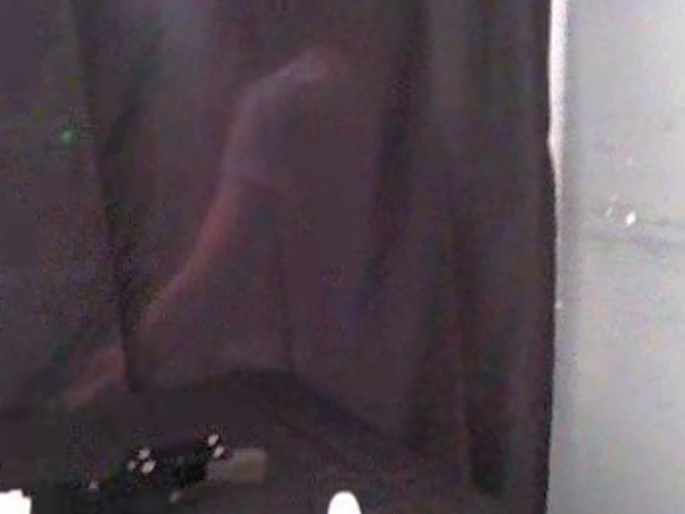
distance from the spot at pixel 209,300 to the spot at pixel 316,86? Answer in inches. 10.1 inches
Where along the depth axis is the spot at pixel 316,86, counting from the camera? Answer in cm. 83.0 centimeters
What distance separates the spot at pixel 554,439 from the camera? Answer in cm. 94.2 centimeters
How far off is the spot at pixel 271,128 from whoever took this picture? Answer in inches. 32.6 inches
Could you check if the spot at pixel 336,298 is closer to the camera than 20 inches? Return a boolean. false
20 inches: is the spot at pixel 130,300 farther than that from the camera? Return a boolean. true
